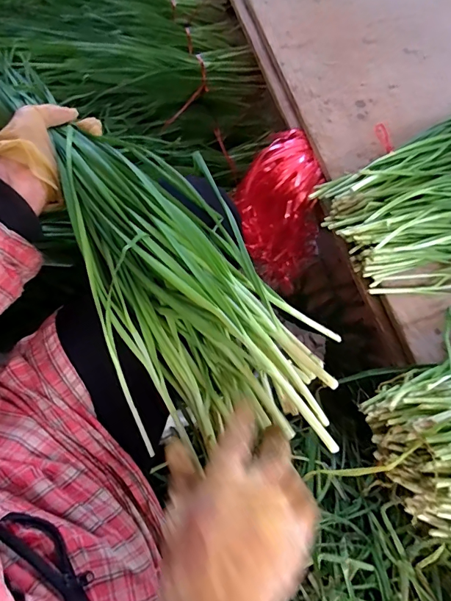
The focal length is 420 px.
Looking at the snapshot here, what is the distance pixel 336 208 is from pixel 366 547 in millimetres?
363

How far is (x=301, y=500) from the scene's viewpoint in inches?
10.85

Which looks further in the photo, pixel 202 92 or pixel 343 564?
pixel 202 92

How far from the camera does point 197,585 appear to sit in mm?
234

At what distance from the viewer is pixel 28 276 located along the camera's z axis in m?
0.381

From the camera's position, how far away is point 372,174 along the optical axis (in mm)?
455

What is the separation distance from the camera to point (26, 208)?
0.344 meters

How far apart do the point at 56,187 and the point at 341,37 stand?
481 millimetres

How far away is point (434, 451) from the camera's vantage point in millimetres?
307

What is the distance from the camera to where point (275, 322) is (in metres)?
0.307

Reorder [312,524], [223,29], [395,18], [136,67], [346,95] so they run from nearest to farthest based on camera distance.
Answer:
[312,524] → [346,95] → [395,18] → [136,67] → [223,29]

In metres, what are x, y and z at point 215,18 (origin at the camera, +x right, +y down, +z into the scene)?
(-0.021, -0.589, 0.872)

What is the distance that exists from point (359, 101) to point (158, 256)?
392mm

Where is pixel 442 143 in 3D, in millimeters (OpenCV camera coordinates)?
(252, -182, 485)

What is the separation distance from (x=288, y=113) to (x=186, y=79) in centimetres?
27.9

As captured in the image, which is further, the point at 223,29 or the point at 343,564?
the point at 223,29

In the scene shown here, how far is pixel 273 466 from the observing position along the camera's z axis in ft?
0.897

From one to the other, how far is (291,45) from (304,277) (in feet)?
1.373

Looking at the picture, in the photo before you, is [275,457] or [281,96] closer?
[275,457]

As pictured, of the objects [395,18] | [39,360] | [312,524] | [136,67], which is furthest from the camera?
[136,67]

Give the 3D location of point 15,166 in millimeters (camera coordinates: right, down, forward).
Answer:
(-168, -108, 335)

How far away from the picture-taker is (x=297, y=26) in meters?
0.595

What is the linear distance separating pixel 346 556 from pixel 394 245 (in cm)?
32.2
